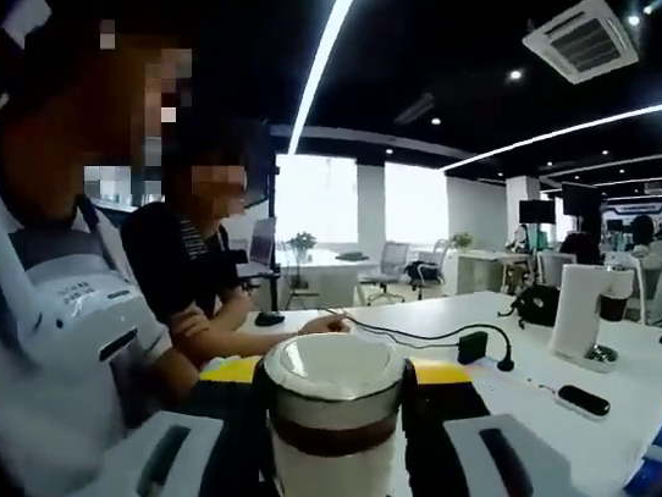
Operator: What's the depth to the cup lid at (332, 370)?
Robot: 0.09 metres
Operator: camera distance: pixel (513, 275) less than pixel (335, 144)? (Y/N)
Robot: Y
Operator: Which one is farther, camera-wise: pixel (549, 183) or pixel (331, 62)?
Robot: pixel (549, 183)
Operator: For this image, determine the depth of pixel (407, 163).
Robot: 5.56 metres
